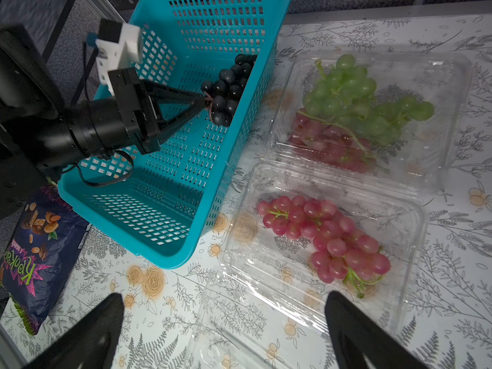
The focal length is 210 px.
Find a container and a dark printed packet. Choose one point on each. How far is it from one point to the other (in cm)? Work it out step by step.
Container: pixel (406, 165), depth ≈ 24.4 cm
Dark printed packet: pixel (35, 267), depth ≈ 38.3 cm
Gap in the image plane ≈ 58.6 cm
Depth gap = 38.3 − 24.4 = 13.9 cm
Total distance = √(gap in the image plane² + depth gap²) = √(58.6² + 13.9²) = 60.2 cm
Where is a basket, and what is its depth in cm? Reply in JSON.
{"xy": [154, 212], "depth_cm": 33.1}
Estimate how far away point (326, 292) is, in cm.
24.7
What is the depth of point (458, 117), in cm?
23.5
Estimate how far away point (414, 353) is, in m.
0.207
